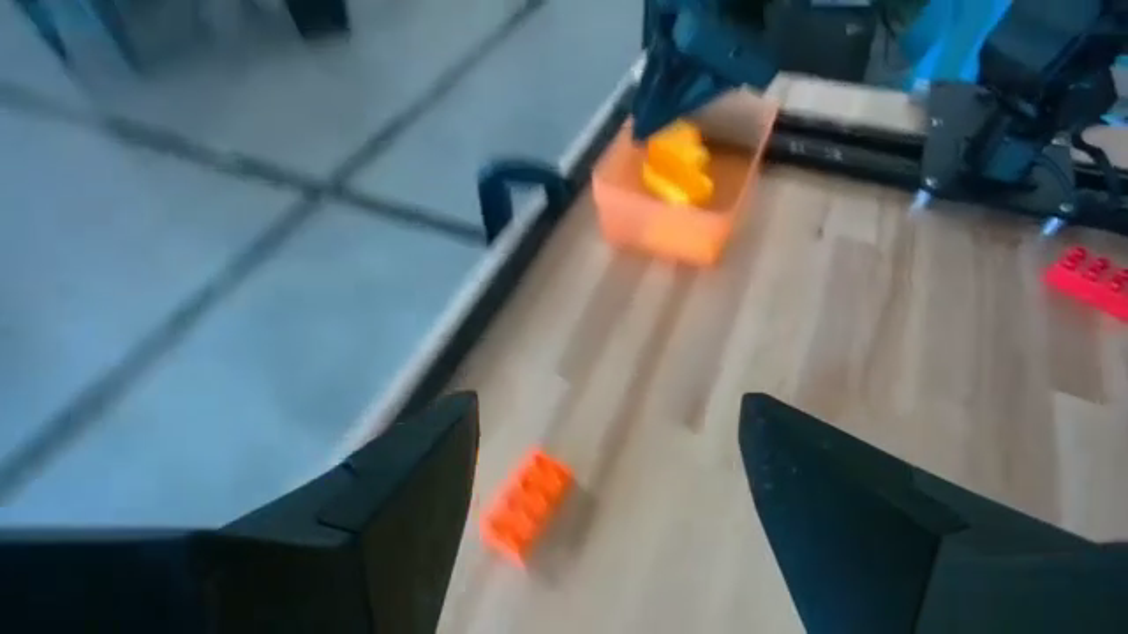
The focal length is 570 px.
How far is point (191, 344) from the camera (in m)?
1.667
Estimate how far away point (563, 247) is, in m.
0.532
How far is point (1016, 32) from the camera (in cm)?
46.0
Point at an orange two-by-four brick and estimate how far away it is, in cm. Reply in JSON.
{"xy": [519, 513], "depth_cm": 35.3}
